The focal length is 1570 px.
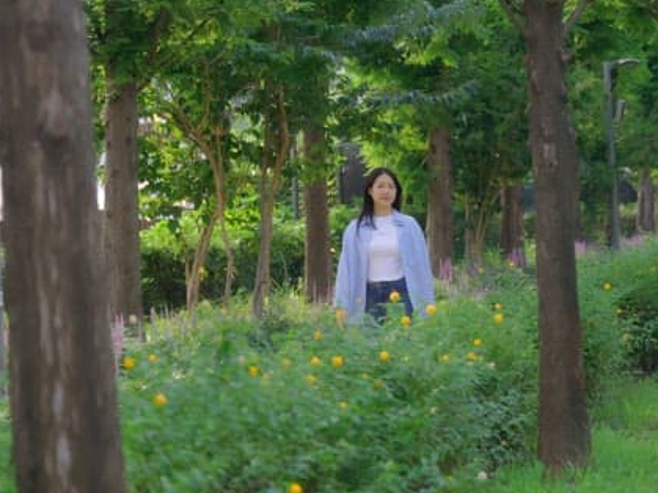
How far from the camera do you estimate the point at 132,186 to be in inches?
521

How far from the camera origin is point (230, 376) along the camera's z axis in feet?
19.4

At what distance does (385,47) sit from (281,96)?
5.91ft

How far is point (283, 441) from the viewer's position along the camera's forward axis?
5.72 meters

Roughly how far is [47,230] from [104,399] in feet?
1.62

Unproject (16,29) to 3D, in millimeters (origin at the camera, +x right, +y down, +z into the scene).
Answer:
(-831, -579, 4229)

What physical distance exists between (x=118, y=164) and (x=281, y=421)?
7.74 m

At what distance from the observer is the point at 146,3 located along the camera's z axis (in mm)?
11948

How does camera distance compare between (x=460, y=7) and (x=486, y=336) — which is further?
(x=460, y=7)

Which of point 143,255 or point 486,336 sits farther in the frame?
point 143,255

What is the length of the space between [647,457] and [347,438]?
10.1 ft

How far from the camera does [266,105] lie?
1667 cm

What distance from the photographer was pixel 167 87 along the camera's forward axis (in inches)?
635

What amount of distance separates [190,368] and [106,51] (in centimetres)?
666

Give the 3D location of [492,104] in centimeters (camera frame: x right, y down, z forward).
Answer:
(251, -218, 2413)

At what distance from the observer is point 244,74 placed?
1566 cm

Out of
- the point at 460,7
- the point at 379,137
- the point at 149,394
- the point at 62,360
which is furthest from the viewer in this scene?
the point at 379,137

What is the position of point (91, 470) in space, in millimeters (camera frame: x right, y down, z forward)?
(-649, 613, 4330)

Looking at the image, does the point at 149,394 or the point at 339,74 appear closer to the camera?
the point at 149,394

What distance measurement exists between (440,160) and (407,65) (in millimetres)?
2325

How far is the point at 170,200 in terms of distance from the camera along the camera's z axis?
17.4 metres

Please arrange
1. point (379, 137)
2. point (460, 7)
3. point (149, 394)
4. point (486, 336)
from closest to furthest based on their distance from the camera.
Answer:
point (149, 394) → point (486, 336) → point (460, 7) → point (379, 137)

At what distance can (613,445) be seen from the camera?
355 inches
